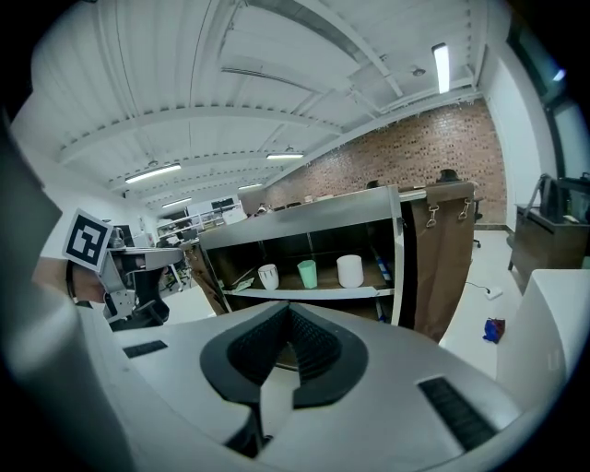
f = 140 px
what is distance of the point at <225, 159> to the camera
10.2 feet
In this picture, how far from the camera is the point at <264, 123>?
7.5 feet
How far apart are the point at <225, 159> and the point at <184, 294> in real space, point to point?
10.8 feet
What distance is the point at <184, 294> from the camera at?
7.5 feet
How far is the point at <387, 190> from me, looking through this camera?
0.9 feet
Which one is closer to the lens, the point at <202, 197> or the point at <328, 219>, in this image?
The point at <328, 219>
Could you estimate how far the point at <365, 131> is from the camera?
8.7 feet
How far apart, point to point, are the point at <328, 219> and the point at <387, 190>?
0.5 feet
